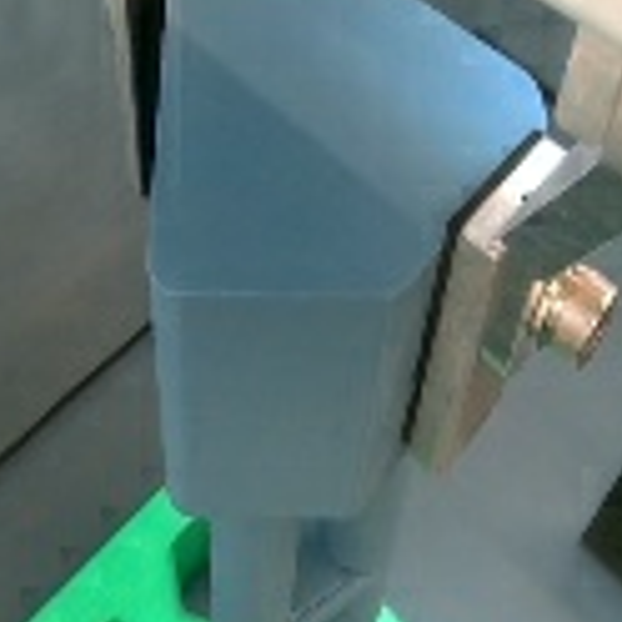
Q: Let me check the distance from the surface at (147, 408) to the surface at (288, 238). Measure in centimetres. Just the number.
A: 35.3
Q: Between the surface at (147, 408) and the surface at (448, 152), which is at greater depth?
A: surface at (147, 408)
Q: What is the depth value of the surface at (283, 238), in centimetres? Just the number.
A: 11.9
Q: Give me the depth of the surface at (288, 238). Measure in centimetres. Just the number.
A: 11.9
